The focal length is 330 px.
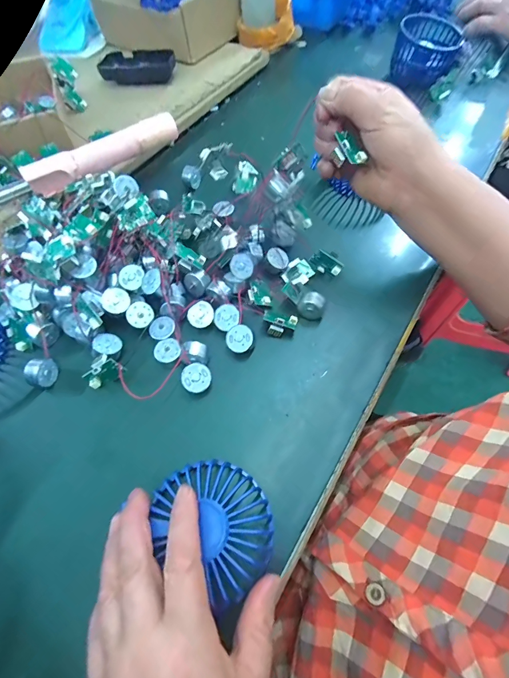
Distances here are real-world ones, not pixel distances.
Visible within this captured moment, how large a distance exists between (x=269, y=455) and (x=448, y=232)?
235 millimetres

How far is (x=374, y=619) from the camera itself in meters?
0.224

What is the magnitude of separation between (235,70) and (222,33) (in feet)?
0.334

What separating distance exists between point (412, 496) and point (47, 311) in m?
0.347

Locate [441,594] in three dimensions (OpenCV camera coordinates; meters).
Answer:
(0.115, 0.157, 0.205)

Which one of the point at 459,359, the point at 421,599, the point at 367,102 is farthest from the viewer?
the point at 459,359

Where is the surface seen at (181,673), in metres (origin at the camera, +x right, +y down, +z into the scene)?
(-0.033, 0.151, 0.150)

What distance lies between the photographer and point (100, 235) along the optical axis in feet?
1.025

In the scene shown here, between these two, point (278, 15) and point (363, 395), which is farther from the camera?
point (278, 15)

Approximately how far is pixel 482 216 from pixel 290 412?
22.5 cm

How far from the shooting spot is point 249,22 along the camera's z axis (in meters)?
0.529

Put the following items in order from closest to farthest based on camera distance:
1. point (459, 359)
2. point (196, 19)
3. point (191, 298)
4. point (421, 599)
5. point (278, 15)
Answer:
point (421, 599) < point (191, 298) < point (196, 19) < point (278, 15) < point (459, 359)

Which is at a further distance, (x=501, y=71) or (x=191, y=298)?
(x=501, y=71)

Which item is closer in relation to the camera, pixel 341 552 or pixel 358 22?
pixel 341 552

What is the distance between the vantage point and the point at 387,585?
0.230 m

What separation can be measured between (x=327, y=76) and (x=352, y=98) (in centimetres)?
41.6

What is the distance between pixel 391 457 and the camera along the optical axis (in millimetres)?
301

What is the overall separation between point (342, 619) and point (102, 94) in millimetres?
660

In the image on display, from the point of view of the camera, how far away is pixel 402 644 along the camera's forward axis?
0.679 feet

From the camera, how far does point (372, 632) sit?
0.729 ft

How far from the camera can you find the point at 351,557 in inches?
9.69

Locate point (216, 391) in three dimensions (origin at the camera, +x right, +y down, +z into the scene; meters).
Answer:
(-0.033, 0.046, 0.291)

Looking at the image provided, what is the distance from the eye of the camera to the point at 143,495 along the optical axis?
0.717ft
